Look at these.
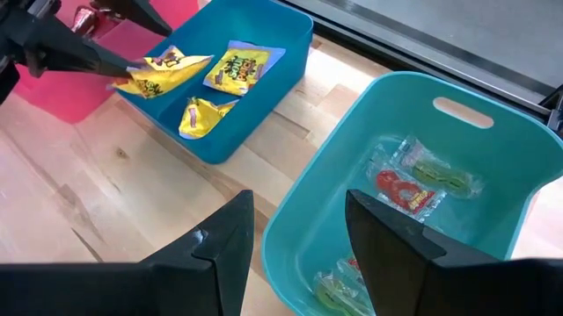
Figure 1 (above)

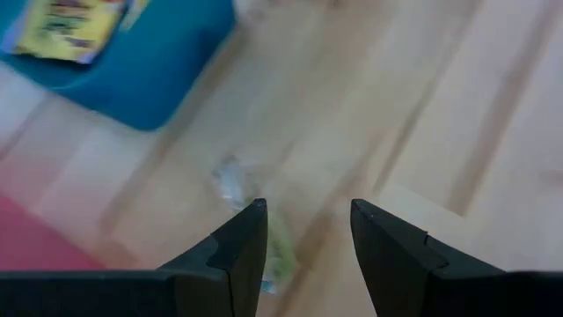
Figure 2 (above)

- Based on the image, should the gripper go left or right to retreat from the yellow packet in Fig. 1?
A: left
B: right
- B
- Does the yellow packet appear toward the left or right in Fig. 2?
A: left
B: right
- A
